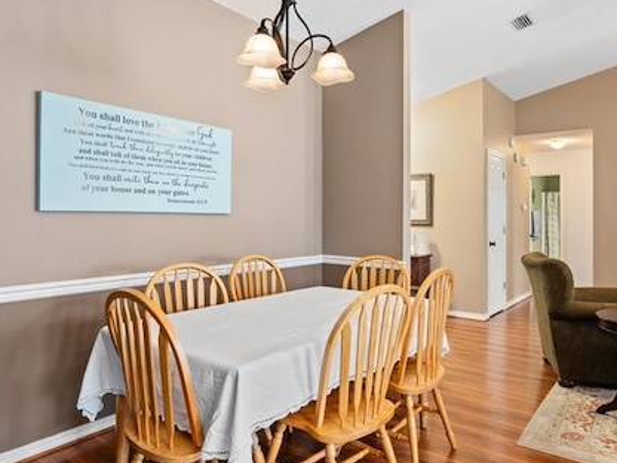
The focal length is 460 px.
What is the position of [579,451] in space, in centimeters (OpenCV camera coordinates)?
(138, 113, 223)

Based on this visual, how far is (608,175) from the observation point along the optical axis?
532cm

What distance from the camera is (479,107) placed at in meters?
5.01

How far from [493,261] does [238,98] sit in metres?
3.56

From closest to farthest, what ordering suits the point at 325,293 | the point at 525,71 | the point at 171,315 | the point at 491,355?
1. the point at 171,315
2. the point at 325,293
3. the point at 491,355
4. the point at 525,71

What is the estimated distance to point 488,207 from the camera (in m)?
5.12

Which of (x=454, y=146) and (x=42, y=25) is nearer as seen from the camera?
(x=42, y=25)

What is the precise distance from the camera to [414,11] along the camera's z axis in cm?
355

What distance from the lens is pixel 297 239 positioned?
3870 millimetres

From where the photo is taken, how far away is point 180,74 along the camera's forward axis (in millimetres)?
3035

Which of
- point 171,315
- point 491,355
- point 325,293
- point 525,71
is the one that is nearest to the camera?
point 171,315

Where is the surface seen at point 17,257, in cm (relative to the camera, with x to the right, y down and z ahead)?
(-141, 13, 238)

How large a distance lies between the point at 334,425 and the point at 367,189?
7.71ft

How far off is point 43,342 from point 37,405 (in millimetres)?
323

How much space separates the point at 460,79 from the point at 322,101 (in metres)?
1.83

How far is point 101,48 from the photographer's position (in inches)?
106

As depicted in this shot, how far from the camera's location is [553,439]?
7.75ft

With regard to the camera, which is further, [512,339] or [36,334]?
[512,339]

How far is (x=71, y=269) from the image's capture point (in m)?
2.57

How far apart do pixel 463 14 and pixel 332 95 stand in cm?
123

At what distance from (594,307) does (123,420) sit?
2873mm

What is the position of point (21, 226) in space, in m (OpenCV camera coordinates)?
(-1.39, -0.02, 2.39)

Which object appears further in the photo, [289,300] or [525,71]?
[525,71]
